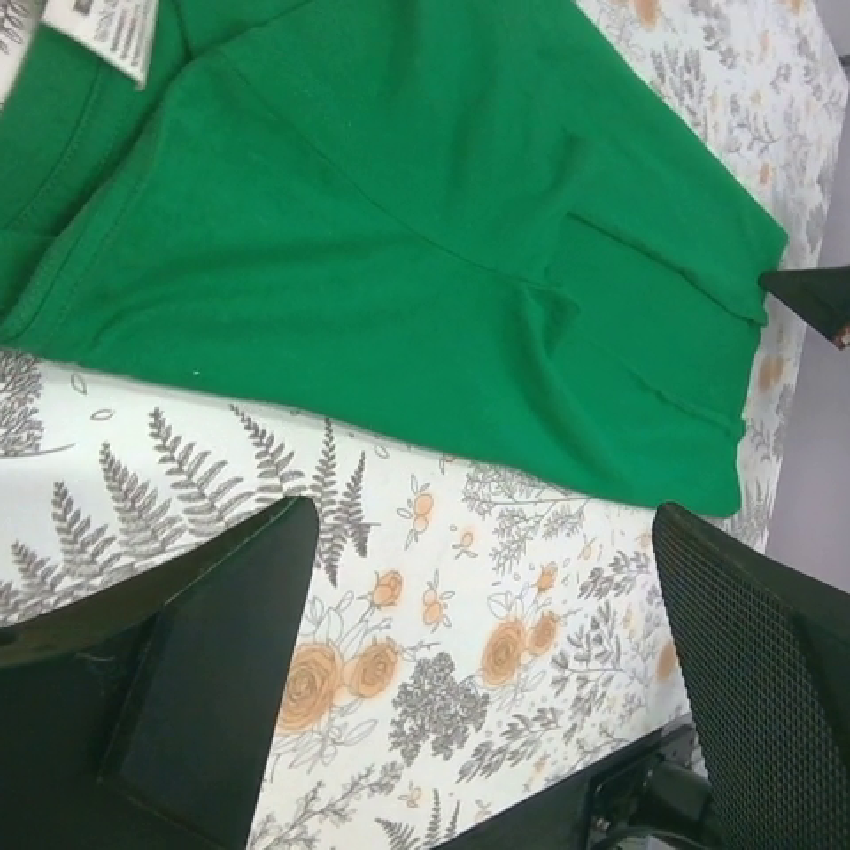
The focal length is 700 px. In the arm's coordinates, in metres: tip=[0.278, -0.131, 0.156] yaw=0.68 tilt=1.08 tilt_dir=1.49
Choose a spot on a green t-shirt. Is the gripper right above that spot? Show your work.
Green t-shirt: pixel (422, 222)
Spot straight below the gripper: (156, 437)
Gap right in the image ~ 0.119 m
Gap up in the image ~ 0.080 m
Image right, in the arm's axes = (cos(yaw), sin(yaw)) = (cos(0.68), sin(0.68)) = (0.778, 0.629)
Image up, in the arm's axes = (-sin(yaw), cos(yaw)) = (-0.629, 0.778)
Move = gap right * image right + gap up * image up = 0.119 * (0.778, 0.629) + 0.080 * (-0.629, 0.778) = (0.042, 0.137) m
New position = tip + move = (0.278, -0.131) + (0.042, 0.137) = (0.320, 0.006) m
Distance to move = sqrt(0.042**2 + 0.137**2) = 0.143 m
Lined up (within 0.02 m)? 0.143 >= 0.02, so no
